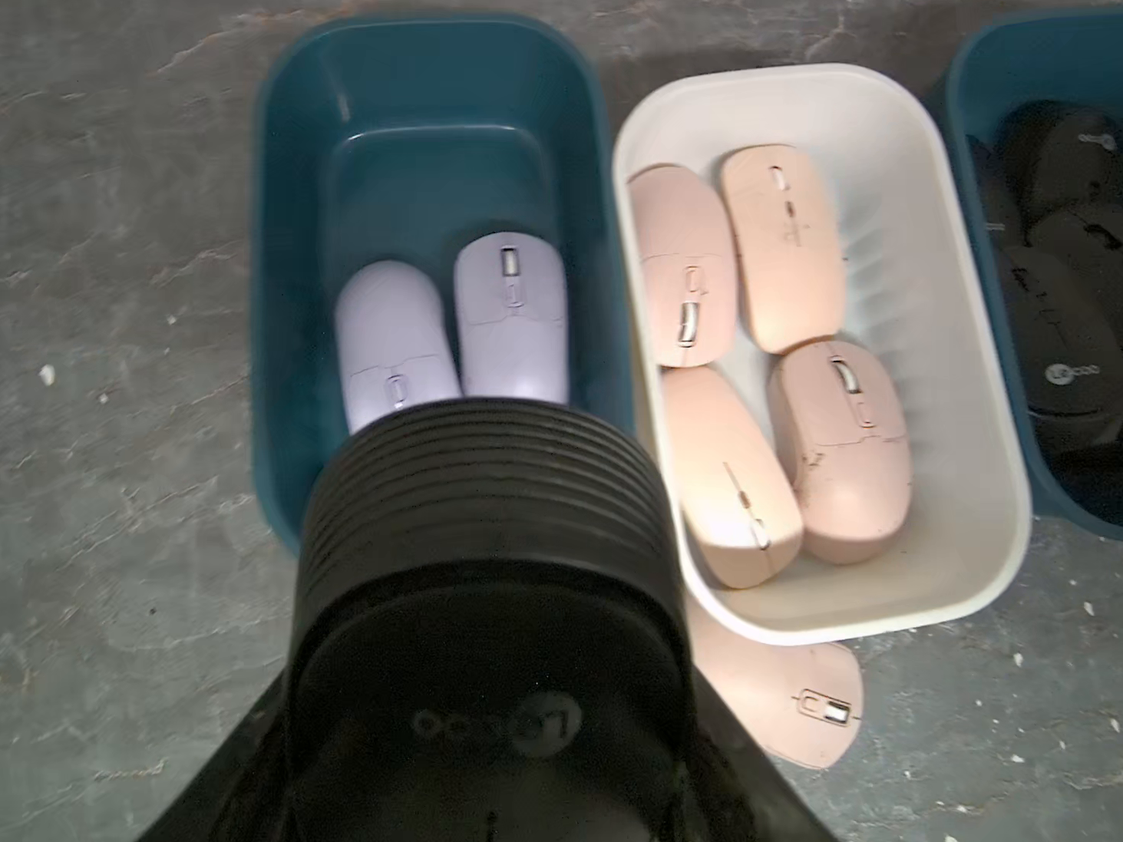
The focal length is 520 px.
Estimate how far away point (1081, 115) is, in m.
0.283
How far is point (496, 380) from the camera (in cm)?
25.7
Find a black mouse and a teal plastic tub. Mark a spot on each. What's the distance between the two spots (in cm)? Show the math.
Black mouse: at (1065, 151), depth ≈ 28.2 cm
Teal plastic tub: at (430, 125), depth ≈ 30.2 cm
Offset in the image plane ≈ 35.1 cm
Depth offset = 30.2 - 28.2 = 2.0 cm
Distance = √(offset in the image plane² + depth offset²) = √(35.1² + 2.0²) = 35.2 cm
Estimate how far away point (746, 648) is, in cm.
24.5
